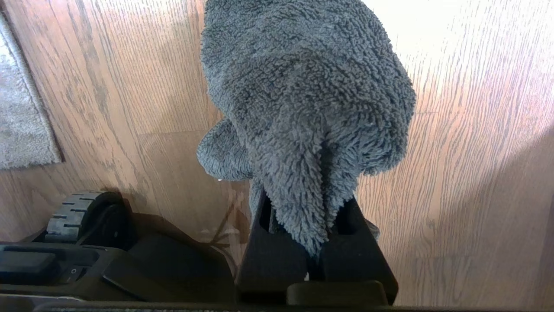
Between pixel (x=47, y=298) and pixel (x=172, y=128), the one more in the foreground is pixel (x=47, y=298).
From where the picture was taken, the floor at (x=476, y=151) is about 0.48 metres away.
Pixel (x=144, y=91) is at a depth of 0.45 metres.
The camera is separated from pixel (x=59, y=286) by 0.31 metres.
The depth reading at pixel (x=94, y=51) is 0.43 metres.
